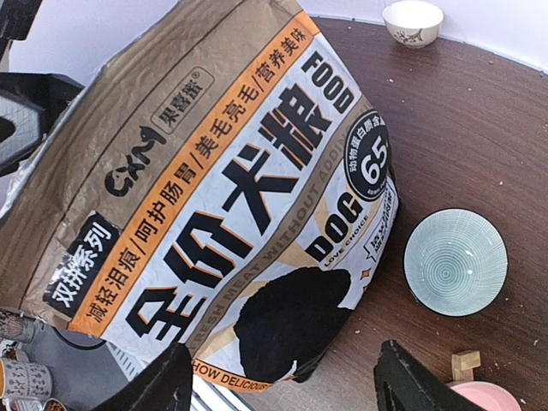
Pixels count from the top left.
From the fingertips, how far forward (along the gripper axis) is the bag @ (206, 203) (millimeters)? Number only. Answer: 78
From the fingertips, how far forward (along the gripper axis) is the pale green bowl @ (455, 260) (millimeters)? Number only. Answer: 160
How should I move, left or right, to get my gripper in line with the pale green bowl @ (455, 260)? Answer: right
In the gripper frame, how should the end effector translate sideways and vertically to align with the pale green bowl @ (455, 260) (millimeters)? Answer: 189 to the right, then 77 down
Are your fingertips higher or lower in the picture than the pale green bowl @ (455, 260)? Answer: lower
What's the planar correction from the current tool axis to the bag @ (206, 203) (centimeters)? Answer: 4.0 to the left, then 2.6 up
